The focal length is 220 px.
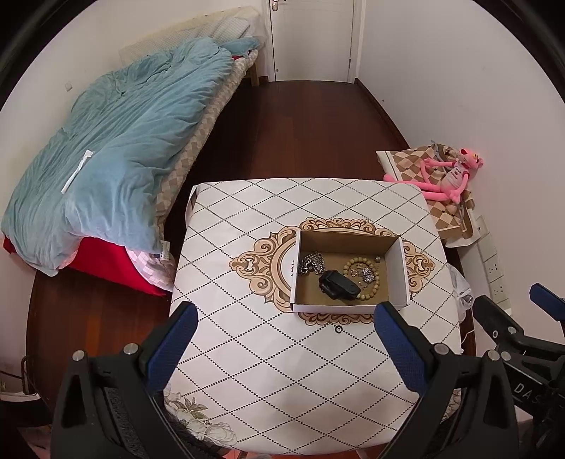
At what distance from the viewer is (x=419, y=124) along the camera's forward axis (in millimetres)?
953

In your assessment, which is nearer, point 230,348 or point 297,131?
point 230,348

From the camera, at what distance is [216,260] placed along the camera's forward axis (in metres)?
0.406

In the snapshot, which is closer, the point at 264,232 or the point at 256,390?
the point at 256,390

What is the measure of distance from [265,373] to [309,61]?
2.478 meters

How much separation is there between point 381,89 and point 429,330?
5.931 ft

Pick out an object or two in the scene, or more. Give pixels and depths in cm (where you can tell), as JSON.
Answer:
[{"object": "blue duvet", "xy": [113, 141], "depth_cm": 38.7}, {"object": "open cardboard box", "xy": [397, 272], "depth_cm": 32.6}, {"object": "small ring", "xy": [338, 329]}, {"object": "small table", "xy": [247, 353], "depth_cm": 32.0}, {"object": "silver chain", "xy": [311, 263]}, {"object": "pink plush toy", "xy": [448, 173], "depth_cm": 67.9}]

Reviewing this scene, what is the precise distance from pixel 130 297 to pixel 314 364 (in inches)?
37.03

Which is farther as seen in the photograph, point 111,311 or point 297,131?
point 297,131

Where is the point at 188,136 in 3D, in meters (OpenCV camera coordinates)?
(-0.309, -0.333, 0.591)

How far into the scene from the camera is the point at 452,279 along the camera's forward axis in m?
0.639

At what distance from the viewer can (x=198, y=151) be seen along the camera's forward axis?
26.11 inches

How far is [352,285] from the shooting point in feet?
1.031

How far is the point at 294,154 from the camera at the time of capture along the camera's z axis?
4.002ft

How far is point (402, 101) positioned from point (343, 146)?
22.28 inches

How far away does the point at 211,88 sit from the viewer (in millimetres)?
700

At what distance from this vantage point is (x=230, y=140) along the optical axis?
1.317 metres

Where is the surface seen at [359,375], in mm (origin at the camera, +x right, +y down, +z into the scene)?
(123, 223, 291)
